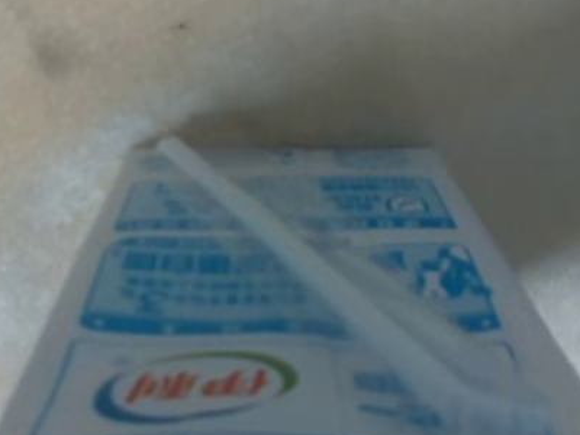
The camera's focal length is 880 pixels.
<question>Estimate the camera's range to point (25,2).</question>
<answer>17.4 centimetres</answer>
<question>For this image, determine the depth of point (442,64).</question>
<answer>18.0 centimetres</answer>
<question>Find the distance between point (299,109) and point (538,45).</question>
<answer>4.9 centimetres</answer>
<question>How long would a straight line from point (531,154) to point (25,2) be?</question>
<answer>10.7 centimetres</answer>
